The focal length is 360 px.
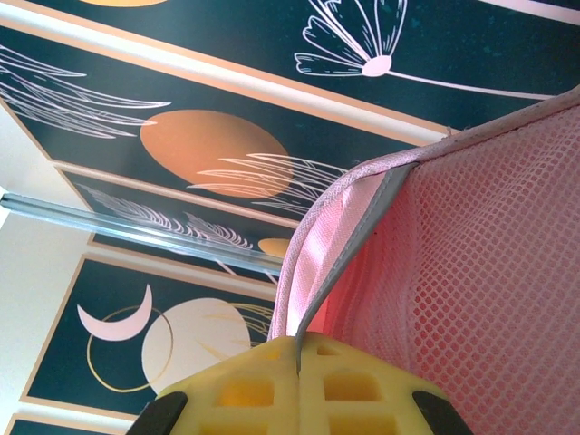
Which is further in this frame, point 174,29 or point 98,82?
point 98,82

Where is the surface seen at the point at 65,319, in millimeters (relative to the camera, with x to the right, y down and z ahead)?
(-511, 224, 809)

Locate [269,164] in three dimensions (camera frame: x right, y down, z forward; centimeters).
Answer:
(-2.9, -8.2, 51.6)

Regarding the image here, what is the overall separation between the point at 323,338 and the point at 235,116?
38.5cm

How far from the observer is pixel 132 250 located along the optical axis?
889 millimetres

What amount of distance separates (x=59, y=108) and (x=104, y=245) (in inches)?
18.68

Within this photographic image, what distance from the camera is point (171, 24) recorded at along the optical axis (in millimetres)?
323

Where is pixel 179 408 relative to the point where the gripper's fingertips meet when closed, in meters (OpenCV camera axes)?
(-0.020, -0.004, -0.035)

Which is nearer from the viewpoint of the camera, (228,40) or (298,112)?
(228,40)

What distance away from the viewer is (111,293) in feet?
2.780

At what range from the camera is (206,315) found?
0.876 meters

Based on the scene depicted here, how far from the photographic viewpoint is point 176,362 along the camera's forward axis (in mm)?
826

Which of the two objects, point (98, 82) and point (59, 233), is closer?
point (98, 82)

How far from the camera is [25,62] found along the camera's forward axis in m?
0.409

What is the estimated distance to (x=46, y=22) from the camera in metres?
0.347

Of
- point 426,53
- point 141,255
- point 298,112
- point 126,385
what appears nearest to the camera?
point 426,53

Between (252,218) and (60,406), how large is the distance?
1.881ft

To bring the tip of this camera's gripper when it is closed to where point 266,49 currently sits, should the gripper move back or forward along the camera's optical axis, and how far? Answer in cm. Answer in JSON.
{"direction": "forward", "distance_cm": 23.6}

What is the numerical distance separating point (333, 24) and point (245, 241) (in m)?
0.625

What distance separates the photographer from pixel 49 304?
812 mm

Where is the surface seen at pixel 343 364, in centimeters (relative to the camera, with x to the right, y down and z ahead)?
(1.1, 2.9, 7.2)

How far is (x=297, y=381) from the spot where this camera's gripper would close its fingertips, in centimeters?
2.7

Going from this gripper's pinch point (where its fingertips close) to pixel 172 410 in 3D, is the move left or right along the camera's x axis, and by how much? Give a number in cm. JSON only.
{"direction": "left", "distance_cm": 2.1}

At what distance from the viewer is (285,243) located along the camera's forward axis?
81.8 cm

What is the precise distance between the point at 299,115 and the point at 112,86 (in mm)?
224

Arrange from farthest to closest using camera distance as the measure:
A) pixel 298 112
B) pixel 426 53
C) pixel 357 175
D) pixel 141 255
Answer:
pixel 141 255 → pixel 298 112 → pixel 426 53 → pixel 357 175

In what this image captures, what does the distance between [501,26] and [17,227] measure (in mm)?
1015
